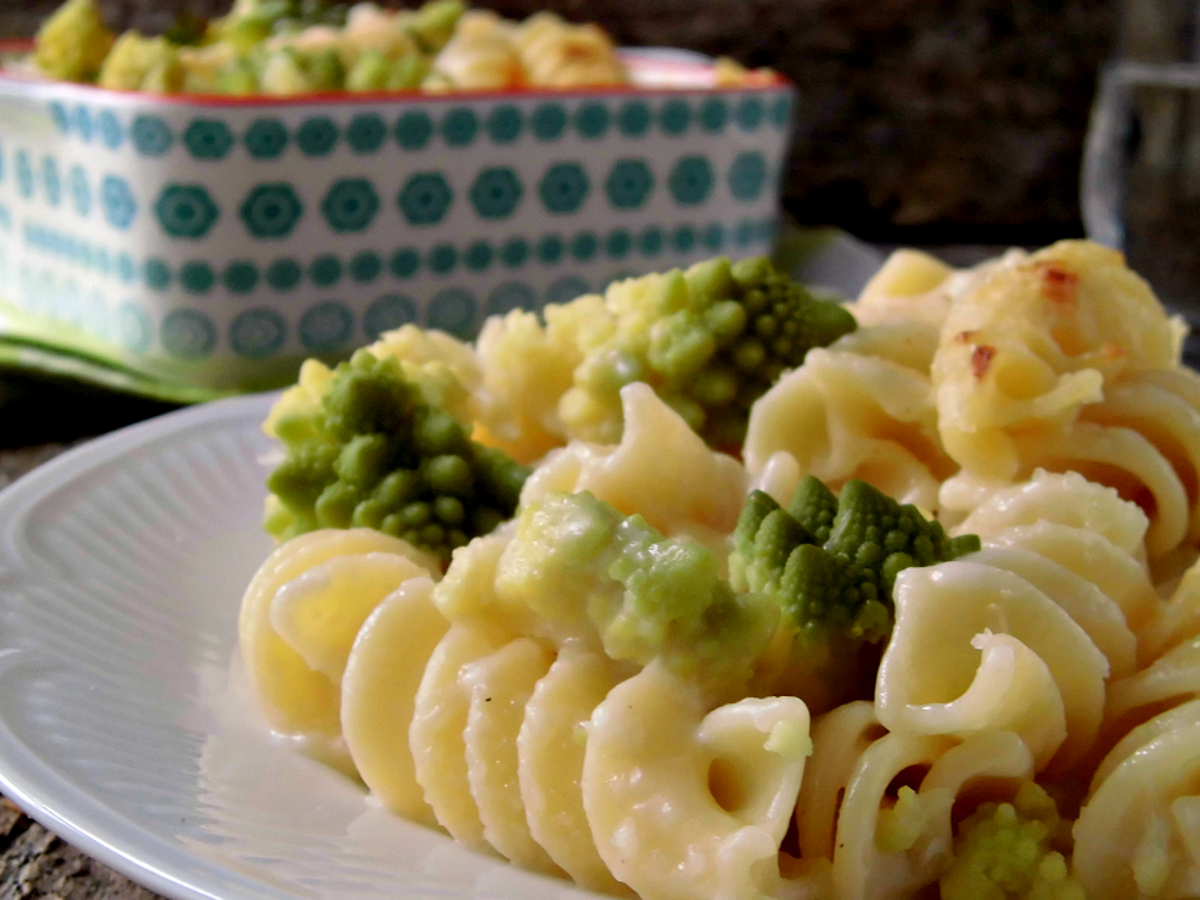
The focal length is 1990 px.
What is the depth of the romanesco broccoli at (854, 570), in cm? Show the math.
Edges: (735, 549), (979, 549)
Physical span ≈ 2.8 cm
Span in the image = 979 - 735 = 244 px
Distance = focal length · physical span / span in the image = 1990 · 2.8 / 244 = 22.8 cm
